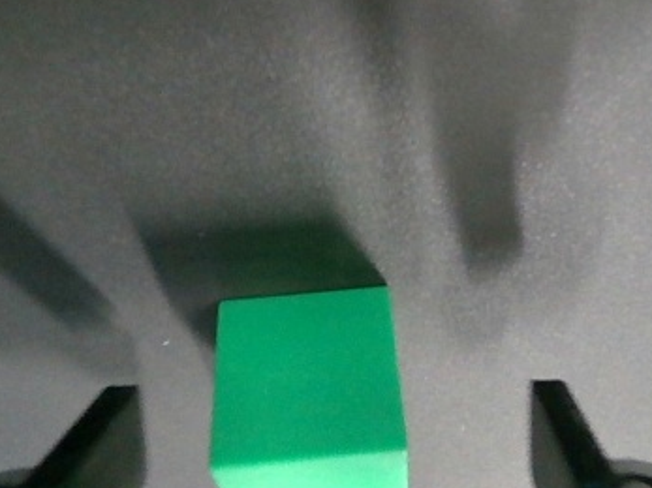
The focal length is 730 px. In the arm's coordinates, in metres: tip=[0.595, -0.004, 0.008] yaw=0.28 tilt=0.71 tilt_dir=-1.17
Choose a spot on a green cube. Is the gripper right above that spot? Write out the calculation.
Green cube: at (310, 443)
Where the gripper would land: (335, 378)
Error right in the picture ≈ -0.004 m
Error up in the picture ≈ 0.034 m, after correcting for the viewing angle (in raw pixels, the point is below the landing spot)
Picture right, in the arm's axes = (cos(yaw), sin(yaw)) = (cos(0.28), sin(0.28)) = (0.961, 0.276)
Picture up, in the arm's axes = (-sin(yaw), cos(yaw)) = (-0.276, 0.961)
Move = error right × picture right + error up × picture up = -0.004 × (0.961, 0.276) + 0.034 × (-0.276, 0.961) = (-0.013, 0.032) m
Target = tip + move = (0.595, -0.004) + (-0.013, 0.032) = (0.582, 0.028) m
Distance to move = √((-0.013)² + 0.032²) = 0.035 m
Lined up (within 0.02 m)? 0.035 ≥ 0.02, so no
